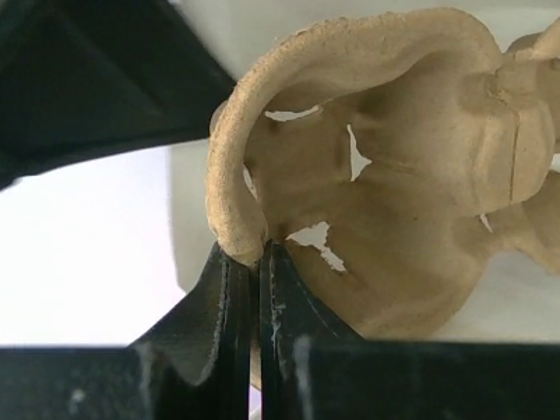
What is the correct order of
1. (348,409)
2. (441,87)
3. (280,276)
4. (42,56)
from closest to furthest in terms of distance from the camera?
1. (348,409)
2. (280,276)
3. (42,56)
4. (441,87)

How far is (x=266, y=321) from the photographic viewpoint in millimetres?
89

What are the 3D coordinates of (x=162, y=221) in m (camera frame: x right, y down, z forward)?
(-0.158, 0.015, 0.737)

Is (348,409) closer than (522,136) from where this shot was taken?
Yes

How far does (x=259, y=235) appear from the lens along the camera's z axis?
129mm

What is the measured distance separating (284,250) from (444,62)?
0.071 meters

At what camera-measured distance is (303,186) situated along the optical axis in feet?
0.533

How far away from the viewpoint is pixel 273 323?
0.087 meters

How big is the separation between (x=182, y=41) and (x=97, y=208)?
572 mm

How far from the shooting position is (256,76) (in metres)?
0.117

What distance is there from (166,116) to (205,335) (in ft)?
0.331

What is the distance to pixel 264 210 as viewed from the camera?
151mm

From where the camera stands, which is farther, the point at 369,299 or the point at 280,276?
the point at 369,299

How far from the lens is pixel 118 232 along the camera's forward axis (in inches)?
27.91

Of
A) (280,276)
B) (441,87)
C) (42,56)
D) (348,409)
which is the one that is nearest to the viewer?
(348,409)

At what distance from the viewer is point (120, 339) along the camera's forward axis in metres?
0.734

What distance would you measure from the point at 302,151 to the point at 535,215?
0.311 feet

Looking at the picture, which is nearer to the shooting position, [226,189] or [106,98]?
[226,189]

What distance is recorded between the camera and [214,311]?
0.090 metres

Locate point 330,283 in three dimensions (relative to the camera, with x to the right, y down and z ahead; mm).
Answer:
(14, 21, 161)

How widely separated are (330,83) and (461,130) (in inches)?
1.87

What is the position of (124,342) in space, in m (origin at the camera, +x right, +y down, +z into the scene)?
(-0.208, 0.177, 0.737)

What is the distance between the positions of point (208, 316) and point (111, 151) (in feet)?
0.280
